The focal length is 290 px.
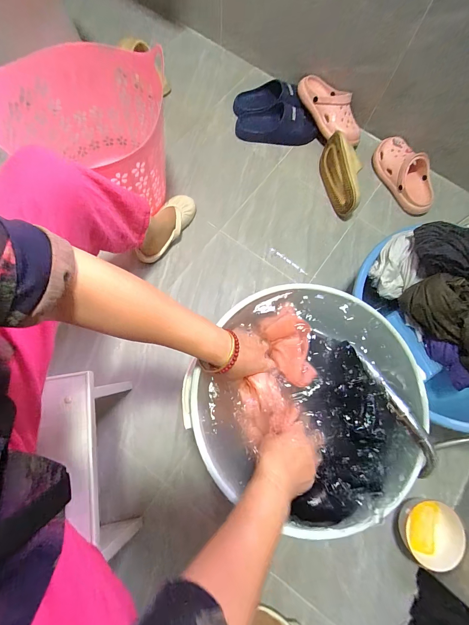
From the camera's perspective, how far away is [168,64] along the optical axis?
44.57 inches

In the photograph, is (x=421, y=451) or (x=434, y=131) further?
(x=434, y=131)

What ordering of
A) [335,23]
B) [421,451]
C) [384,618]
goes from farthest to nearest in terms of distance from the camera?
[335,23] → [384,618] → [421,451]

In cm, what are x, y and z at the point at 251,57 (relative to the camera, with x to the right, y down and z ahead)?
(7.2, -107.7, 121.9)

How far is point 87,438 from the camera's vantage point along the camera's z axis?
0.468m

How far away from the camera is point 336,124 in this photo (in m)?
0.951

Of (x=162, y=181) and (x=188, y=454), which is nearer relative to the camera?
(x=188, y=454)

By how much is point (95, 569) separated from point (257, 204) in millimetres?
917

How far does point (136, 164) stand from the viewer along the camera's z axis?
0.630 metres

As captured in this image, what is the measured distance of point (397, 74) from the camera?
2.900ft

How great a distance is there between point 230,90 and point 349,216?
2.197 feet

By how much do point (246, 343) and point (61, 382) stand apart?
1.023 ft

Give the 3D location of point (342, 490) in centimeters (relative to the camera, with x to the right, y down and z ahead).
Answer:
(14.6, 23.9, 38.9)

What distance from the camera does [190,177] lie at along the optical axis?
953 millimetres

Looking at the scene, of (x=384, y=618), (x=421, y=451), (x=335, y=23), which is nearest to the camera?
(x=421, y=451)

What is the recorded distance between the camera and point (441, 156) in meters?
0.955

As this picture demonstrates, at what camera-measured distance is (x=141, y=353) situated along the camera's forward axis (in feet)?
2.492

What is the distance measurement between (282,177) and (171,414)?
0.821m

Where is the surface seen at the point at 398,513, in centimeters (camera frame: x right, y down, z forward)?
(38.9, 47.8, 68.7)

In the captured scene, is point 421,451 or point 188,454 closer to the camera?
point 421,451

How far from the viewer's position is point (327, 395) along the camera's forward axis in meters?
0.422

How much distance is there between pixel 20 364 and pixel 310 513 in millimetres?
433

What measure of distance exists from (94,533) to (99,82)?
983 mm
